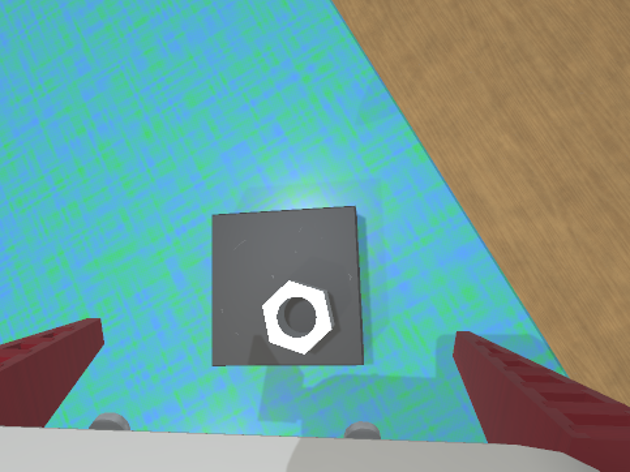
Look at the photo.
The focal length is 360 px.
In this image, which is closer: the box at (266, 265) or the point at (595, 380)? box at (266, 265)
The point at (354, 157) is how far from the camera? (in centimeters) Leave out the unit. 23.3
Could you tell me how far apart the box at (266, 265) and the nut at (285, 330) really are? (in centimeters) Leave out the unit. 3.8
